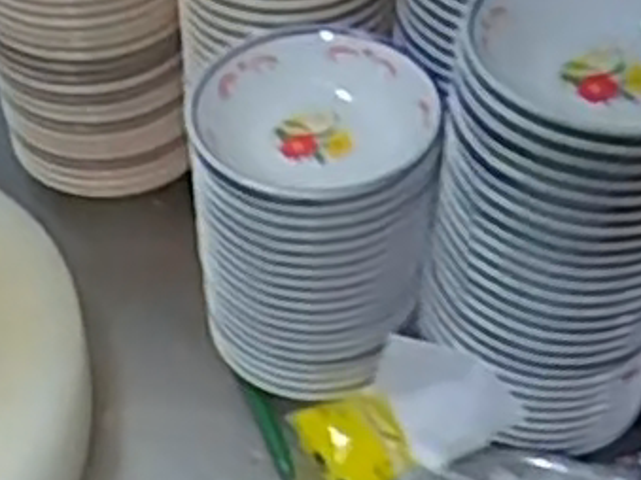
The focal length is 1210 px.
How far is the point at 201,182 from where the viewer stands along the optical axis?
0.625m

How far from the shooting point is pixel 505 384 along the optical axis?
650mm

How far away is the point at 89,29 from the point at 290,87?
0.519 feet

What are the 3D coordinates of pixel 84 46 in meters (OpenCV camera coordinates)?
(-0.149, -0.122, 0.759)

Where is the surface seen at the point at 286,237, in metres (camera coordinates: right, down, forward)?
(-0.018, -0.001, 0.641)

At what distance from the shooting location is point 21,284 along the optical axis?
28.54 inches

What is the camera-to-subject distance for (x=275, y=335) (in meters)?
0.692

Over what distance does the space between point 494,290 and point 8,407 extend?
0.922ft

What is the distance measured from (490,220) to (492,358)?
8.7 centimetres

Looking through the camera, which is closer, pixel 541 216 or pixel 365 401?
pixel 541 216

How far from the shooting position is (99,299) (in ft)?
2.691

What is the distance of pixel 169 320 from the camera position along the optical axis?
31.71 inches

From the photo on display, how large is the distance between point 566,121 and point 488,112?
0.035 meters

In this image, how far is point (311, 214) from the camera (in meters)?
0.627

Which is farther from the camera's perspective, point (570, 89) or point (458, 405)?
point (458, 405)

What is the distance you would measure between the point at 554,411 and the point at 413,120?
0.174m

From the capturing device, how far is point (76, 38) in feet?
2.463

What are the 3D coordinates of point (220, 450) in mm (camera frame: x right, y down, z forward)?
(-62, 130, 741)

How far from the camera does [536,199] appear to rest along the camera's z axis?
1.925ft

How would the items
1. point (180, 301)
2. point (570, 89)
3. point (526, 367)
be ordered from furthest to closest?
1. point (180, 301)
2. point (526, 367)
3. point (570, 89)

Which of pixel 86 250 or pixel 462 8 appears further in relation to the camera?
pixel 86 250

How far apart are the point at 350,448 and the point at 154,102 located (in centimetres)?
28.4

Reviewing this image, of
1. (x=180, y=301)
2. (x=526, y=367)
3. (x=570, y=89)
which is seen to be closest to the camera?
(x=570, y=89)
